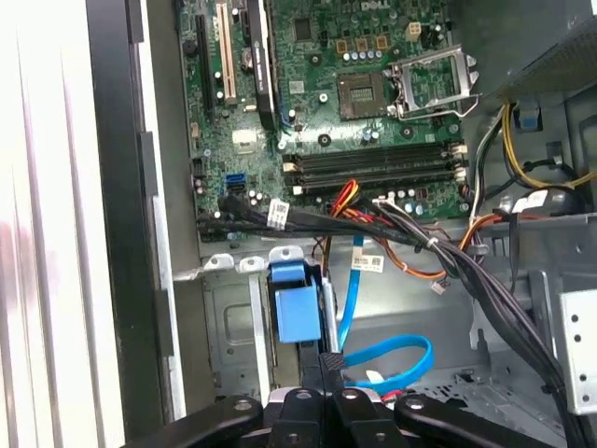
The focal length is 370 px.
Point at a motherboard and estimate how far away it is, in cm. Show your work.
Pixel: (303, 91)
Edge pixels: (187, 110), (450, 110)
Span in the image = 450 − 187 = 263 px
True span ≈ 23.2 cm
Depth = focal length × true span ÷ span in the image = 370 × 23.2 ÷ 263 = 32.6 cm
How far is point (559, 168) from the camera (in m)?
0.339
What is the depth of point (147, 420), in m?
0.166
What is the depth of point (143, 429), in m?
0.166
